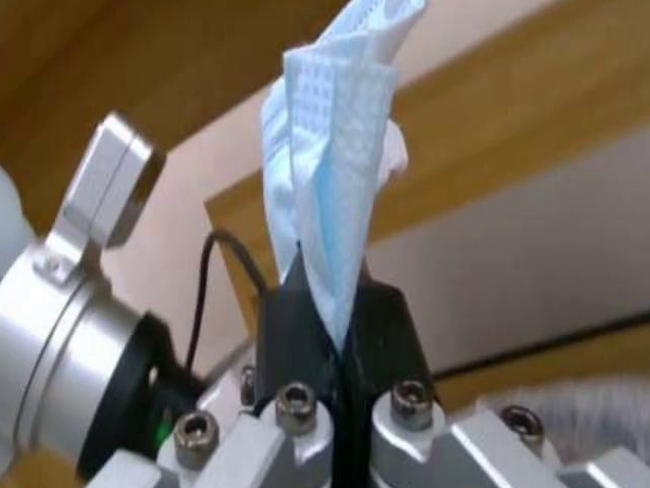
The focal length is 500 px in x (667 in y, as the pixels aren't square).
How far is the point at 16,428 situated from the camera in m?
0.29

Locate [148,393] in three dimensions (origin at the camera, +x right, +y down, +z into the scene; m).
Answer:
(-0.116, 0.073, 0.312)

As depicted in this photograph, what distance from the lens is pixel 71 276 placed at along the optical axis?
0.999 feet

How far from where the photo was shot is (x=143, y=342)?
12.41 inches

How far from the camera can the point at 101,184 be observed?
1.006ft

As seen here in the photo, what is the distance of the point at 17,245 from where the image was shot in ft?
0.97

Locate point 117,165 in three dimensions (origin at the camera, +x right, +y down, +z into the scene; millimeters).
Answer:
(-133, -38, 309)

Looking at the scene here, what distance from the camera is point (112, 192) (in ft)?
1.01

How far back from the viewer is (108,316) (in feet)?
1.01

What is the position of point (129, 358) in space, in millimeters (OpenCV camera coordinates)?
(-126, 55, 305)

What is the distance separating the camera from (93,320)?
30.3cm

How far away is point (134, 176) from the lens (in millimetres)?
311
